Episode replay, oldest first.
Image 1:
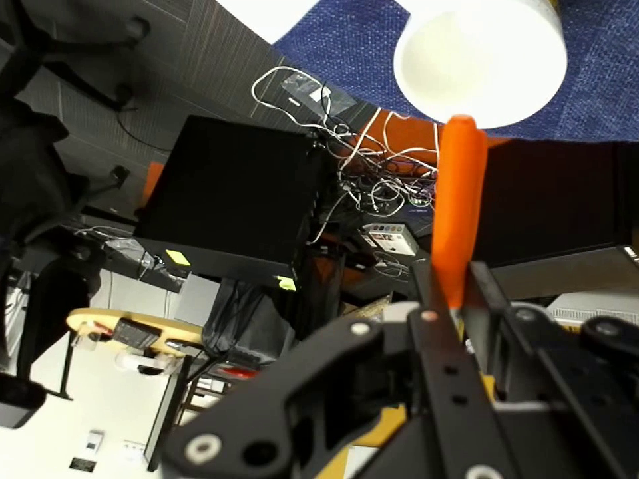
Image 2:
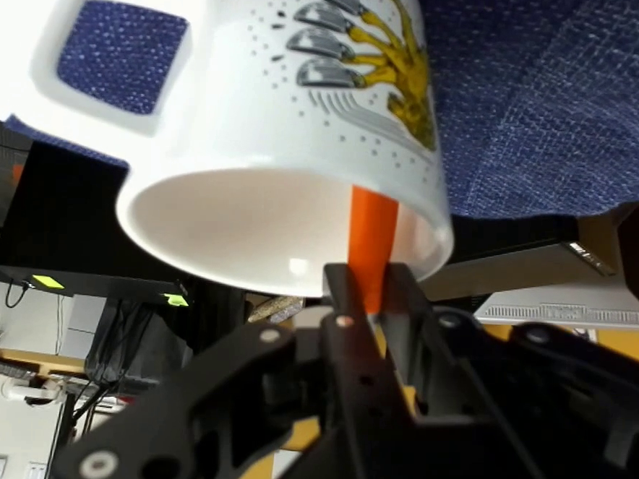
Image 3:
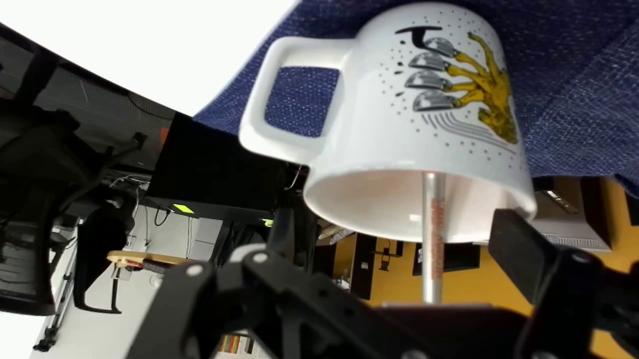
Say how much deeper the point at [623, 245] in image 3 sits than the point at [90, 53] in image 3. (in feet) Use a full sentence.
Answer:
The extra depth of the point at [623, 245] in image 3 over the point at [90, 53] in image 3 is 3.4 feet.
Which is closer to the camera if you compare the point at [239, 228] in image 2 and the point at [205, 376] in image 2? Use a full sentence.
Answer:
Looking at the point at [239, 228] in image 2 and the point at [205, 376] in image 2, what sits nearer the lens is the point at [205, 376] in image 2.
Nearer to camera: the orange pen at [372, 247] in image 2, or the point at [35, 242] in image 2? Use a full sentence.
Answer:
Of the orange pen at [372, 247] in image 2 and the point at [35, 242] in image 2, the camera is closer to the orange pen at [372, 247] in image 2.
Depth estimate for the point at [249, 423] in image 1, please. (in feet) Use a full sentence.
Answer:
The depth of the point at [249, 423] in image 1 is 0.3 feet.
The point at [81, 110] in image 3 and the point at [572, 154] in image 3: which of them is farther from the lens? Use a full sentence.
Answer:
Of the point at [81, 110] in image 3 and the point at [572, 154] in image 3, the one farther from the camera is the point at [81, 110] in image 3.
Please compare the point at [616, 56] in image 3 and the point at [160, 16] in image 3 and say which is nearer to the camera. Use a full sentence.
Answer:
In the comparison between the point at [616, 56] in image 3 and the point at [160, 16] in image 3, the closer to the camera is the point at [616, 56] in image 3.
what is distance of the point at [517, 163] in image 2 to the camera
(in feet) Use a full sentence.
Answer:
Seen from the camera, the point at [517, 163] in image 2 lies at a depth of 0.8 feet.
